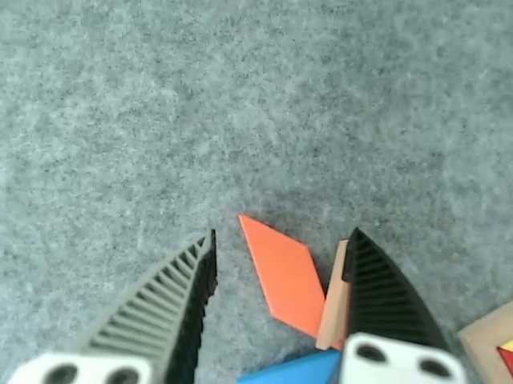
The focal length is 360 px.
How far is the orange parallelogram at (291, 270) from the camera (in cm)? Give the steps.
Physical size ≈ 2.5 cm
Edge pixels: (260, 281), (314, 264)
Size in the image = √((314 - 260)² + (281 - 264)²) = 57 px
Depth = focal length × physical size / size in the image = 360 × 2.5 / 57 = 15.8 cm
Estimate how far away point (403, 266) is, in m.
0.17
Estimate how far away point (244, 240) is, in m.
0.17
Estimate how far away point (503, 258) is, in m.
0.17
